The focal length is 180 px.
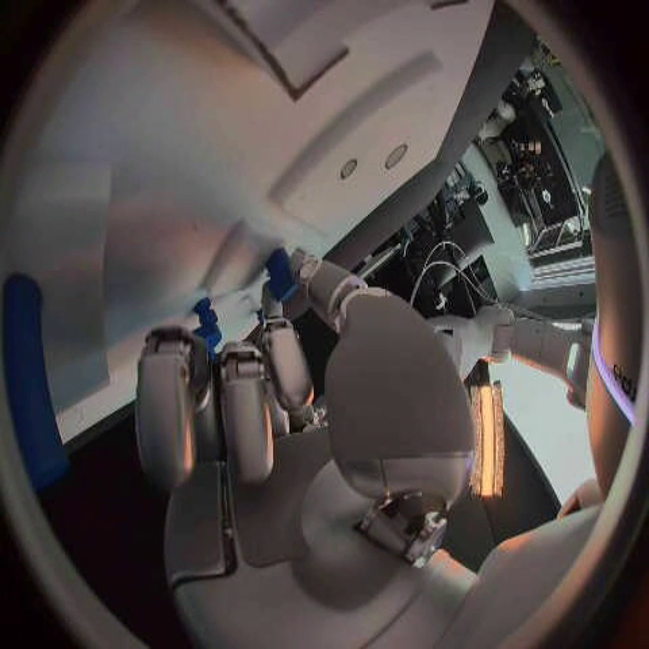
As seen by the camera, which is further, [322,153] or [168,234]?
[322,153]

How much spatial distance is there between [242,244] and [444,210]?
0.70 m

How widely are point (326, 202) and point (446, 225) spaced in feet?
2.14

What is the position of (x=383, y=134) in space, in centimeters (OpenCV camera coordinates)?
(3.7, -8.8, 7.9)

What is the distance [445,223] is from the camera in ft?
1.72

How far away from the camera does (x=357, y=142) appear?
0.08 m

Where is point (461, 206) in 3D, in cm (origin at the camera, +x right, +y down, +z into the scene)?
(109.5, -73.7, 103.2)

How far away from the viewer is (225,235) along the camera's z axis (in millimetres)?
80

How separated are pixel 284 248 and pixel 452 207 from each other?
5.153 feet

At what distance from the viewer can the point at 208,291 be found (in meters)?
0.11

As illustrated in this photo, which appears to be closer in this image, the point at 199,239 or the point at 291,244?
the point at 199,239

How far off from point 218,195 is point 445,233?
2.453 feet

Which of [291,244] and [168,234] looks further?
[291,244]

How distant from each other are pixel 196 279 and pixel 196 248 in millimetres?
24

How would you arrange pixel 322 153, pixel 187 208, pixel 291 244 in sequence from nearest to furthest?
pixel 187 208 < pixel 322 153 < pixel 291 244

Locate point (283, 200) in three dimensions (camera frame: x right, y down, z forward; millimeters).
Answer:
(-19, -53, 88)

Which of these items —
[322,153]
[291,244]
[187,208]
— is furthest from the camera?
[291,244]

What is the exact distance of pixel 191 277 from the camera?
0.09 m

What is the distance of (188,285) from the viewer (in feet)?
0.29

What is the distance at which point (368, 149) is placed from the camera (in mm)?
86

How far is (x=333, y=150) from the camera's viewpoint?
0.07m

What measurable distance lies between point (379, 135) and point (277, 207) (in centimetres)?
6.7

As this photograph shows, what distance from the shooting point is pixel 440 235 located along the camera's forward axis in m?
0.56
